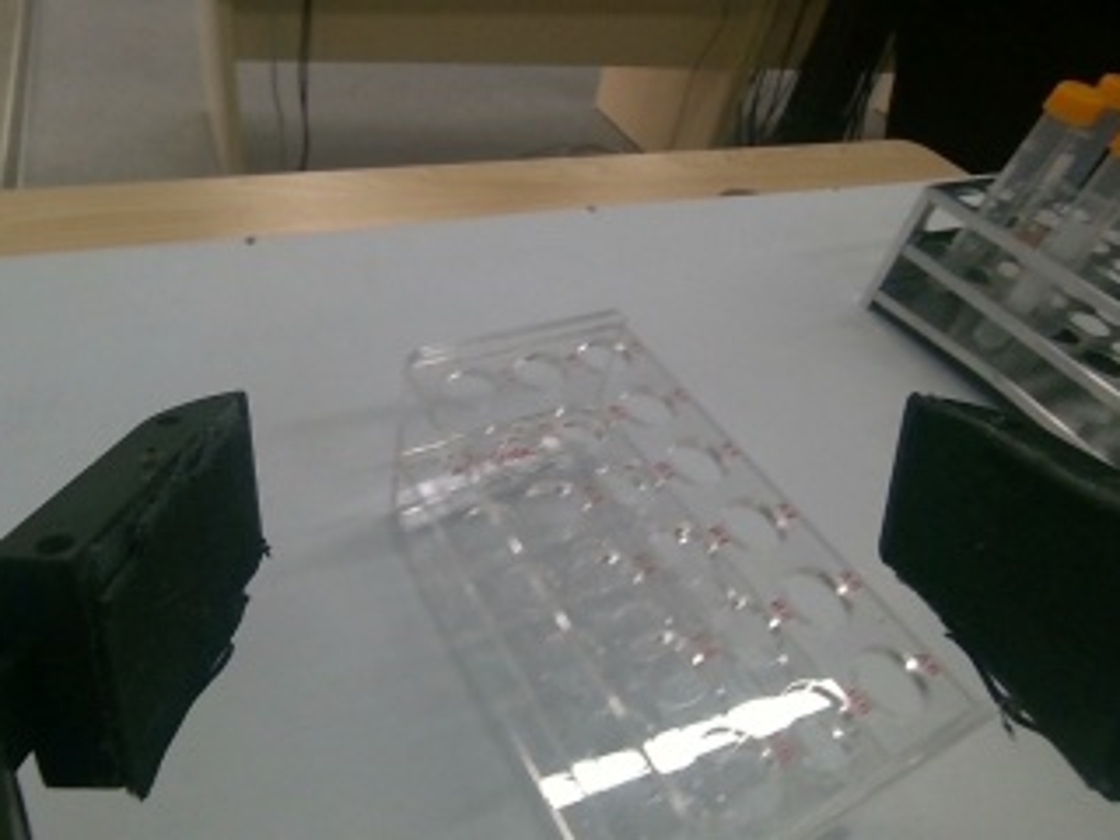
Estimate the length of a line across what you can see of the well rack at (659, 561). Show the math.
Real size ≈ 10.7 cm
Edges: (476, 698), (770, 484)
Size in pixels = √((770 - 476)² + (698 - 484)²) = 364 px
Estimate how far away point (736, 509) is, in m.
0.208
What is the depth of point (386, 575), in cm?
25.5
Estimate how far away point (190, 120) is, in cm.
196.8
